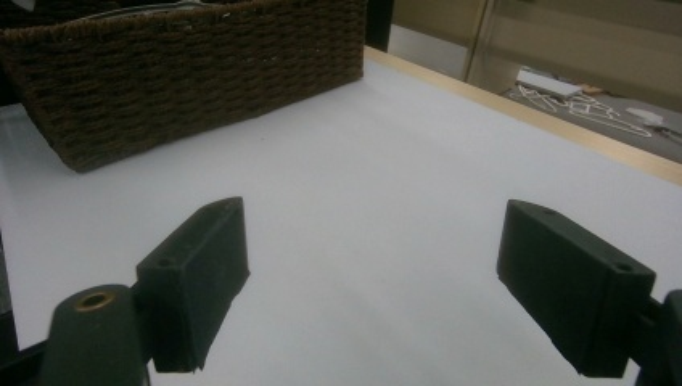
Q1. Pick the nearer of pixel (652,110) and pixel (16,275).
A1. Pixel (16,275).

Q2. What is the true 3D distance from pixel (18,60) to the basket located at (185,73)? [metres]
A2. About 0.122 m.

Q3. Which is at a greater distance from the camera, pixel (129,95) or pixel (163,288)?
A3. Pixel (129,95).

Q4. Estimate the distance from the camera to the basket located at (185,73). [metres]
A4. About 0.340 m.

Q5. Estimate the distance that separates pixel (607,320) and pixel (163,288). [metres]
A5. About 0.086 m.

